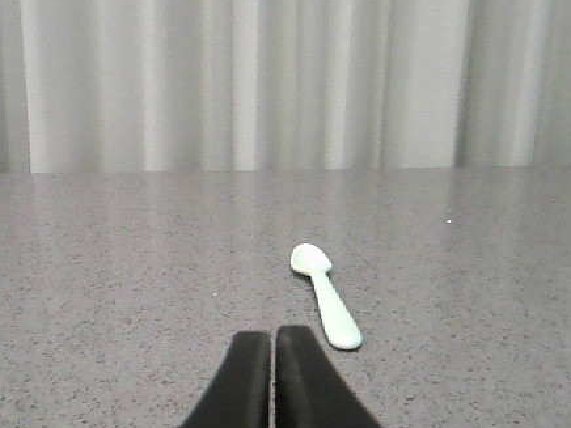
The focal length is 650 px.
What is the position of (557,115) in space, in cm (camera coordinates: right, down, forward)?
(38.5, -13.9, 93.6)

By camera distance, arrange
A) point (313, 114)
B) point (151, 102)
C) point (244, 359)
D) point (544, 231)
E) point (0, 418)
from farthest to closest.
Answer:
point (313, 114) > point (151, 102) > point (544, 231) > point (0, 418) > point (244, 359)

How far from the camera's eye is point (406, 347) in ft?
1.35

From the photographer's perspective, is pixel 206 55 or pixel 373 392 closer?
pixel 373 392

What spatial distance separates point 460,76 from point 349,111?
153 millimetres

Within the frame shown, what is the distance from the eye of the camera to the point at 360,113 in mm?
883

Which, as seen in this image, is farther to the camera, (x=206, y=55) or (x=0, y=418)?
(x=206, y=55)

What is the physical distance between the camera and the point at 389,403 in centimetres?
35.2

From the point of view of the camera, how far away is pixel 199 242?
58.3 cm

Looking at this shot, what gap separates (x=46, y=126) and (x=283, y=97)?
308 mm

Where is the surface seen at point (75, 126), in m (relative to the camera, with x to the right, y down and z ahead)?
(-0.274, -0.114, 0.841)

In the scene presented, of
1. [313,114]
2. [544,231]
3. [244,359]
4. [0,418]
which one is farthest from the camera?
[313,114]

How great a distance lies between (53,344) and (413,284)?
0.27m

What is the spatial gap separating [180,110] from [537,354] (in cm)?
57.1

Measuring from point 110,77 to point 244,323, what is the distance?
0.52 metres

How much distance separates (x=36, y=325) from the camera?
1.401 feet

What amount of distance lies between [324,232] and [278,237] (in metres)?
0.05

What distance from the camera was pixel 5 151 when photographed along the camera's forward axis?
852 millimetres

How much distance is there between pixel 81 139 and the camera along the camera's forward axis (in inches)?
33.51

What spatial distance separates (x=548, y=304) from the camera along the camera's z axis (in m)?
0.48

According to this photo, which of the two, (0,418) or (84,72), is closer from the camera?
(0,418)

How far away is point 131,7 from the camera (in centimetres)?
79.8

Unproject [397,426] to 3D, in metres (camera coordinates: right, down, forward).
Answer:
(0.057, 0.108, 0.334)
